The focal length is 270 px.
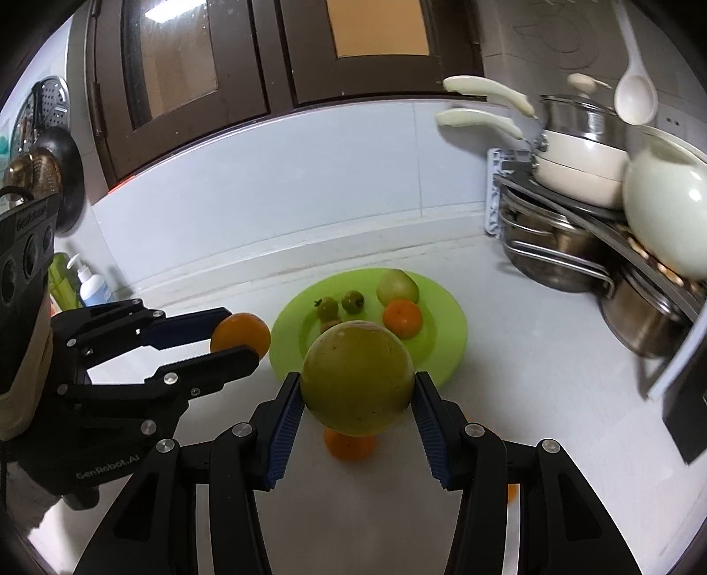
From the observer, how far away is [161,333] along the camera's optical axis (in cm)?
12.7

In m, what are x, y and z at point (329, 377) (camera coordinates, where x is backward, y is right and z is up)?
(-0.096, -0.010, -0.026)

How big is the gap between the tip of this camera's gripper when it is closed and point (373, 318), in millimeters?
199

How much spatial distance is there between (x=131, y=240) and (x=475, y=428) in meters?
0.556

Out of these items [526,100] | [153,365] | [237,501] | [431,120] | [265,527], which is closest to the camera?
[237,501]

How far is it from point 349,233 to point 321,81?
270 mm

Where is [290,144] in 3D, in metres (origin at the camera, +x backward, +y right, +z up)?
(-0.338, -0.098, 0.231)

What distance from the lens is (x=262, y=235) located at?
41.8cm

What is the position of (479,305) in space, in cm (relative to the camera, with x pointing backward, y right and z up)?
(-32.5, 15.5, -0.3)

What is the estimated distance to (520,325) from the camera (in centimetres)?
28.7

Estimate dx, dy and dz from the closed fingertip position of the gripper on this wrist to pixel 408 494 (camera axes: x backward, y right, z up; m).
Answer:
(-0.042, 0.038, -0.111)

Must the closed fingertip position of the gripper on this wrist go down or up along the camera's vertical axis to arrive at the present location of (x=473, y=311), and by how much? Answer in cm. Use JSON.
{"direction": "up", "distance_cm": 2.7}

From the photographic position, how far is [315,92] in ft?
1.116

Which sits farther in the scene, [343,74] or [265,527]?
[343,74]

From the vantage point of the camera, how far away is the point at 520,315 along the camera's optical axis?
0.299 metres

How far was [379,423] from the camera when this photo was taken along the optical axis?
97 mm

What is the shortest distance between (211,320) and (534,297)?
1.224 ft

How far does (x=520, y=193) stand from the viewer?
12.47 inches

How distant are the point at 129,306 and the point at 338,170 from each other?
340 millimetres

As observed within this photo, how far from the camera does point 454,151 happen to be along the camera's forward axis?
0.377 metres

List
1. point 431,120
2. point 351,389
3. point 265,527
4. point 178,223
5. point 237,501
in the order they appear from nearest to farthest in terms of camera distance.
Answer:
1. point 237,501
2. point 351,389
3. point 265,527
4. point 431,120
5. point 178,223

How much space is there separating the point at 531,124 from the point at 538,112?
0.023 m

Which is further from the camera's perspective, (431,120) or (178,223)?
(178,223)

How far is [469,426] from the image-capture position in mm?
75

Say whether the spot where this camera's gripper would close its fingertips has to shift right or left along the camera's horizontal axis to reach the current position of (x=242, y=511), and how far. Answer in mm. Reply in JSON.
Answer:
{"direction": "left", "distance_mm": 27}

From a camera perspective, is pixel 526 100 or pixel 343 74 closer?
pixel 526 100

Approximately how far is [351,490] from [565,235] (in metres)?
0.370
